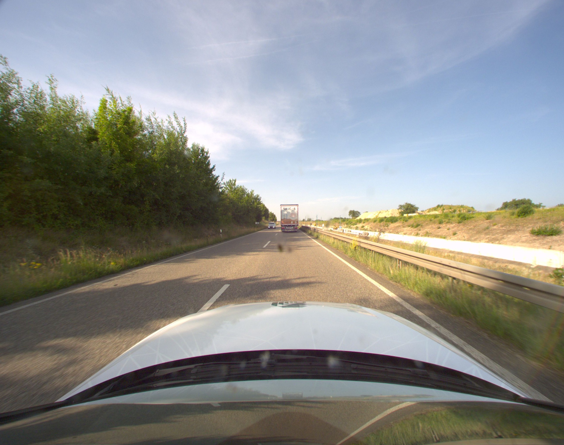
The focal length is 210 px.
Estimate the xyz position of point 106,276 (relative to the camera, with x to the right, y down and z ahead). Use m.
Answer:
(-5.47, 1.68, 6.44)

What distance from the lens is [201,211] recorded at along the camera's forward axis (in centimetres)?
2230

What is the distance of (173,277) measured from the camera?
20.1 feet

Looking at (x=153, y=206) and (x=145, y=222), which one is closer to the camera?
(x=145, y=222)

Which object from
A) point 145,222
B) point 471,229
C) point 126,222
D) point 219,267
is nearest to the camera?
point 219,267

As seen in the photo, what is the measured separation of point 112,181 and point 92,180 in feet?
3.06

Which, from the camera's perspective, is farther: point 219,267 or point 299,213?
point 299,213

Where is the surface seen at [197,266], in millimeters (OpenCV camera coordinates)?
(-3251, 1626, 7765)

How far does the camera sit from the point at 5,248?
7.16m

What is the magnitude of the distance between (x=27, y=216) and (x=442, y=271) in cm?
1381

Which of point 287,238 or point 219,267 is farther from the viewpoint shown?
point 287,238

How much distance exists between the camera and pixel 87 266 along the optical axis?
617 cm

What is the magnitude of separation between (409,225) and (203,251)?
7916 cm

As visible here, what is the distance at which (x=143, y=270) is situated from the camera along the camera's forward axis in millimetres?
7250

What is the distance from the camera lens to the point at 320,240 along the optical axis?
1720cm

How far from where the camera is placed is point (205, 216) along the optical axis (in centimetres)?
2279

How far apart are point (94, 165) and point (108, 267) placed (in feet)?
21.4

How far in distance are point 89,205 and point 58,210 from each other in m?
2.27

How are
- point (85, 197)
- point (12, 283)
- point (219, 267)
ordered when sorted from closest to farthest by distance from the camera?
point (12, 283), point (219, 267), point (85, 197)

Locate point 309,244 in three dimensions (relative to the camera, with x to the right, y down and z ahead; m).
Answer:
(1.61, 1.58, 14.37)

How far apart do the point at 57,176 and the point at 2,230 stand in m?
2.82

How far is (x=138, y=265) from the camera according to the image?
308 inches

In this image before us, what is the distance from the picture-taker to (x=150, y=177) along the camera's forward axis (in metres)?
15.6
